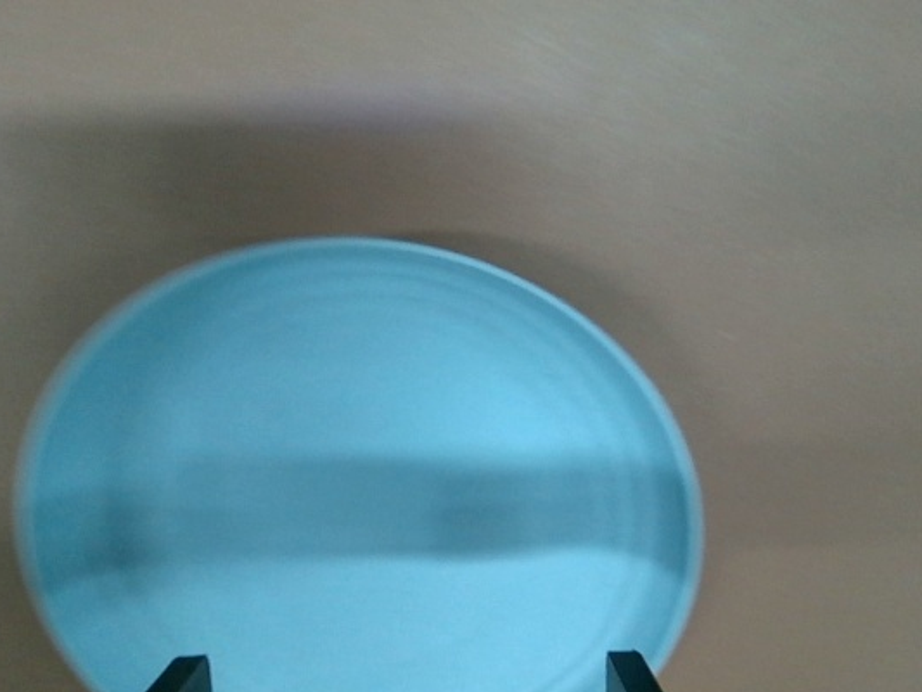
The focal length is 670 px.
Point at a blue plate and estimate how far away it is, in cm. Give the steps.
Position in the image: (357, 471)
Edge pixels: (18, 521), (699, 521)
Apparent size = 699 - 18 = 681 px
Actual size: about 21.6 cm
Depth = focal length * actual size / apparent size = 670 * 21.6 / 681 = 21.3 cm
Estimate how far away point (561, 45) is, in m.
0.17
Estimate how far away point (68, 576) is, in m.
0.21
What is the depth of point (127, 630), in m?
0.23
